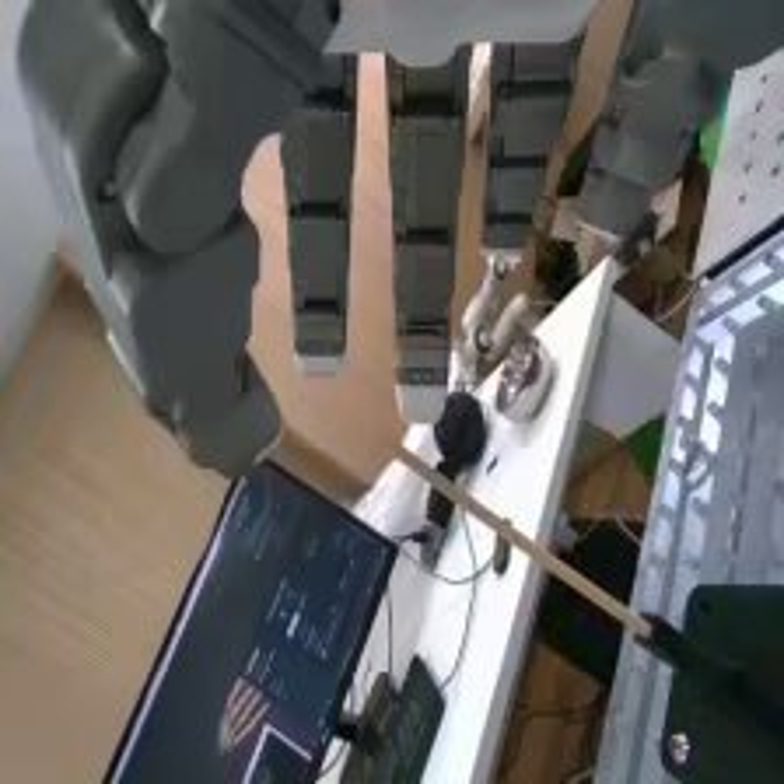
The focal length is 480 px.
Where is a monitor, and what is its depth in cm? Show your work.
Pixel: (250, 677)
Opposite edges: (175, 616), (345, 690)
Size in pixels = sqrt((345 - 175)^2 + (690 - 616)^2) = 185 px
Physical size: about 32.2 cm
Depth = focal length * physical size / size in pixels = 480 * 32.2 / 185 = 83.5 cm
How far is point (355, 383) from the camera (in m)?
2.647
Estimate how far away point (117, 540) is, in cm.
238.6
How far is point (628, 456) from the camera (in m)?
1.796
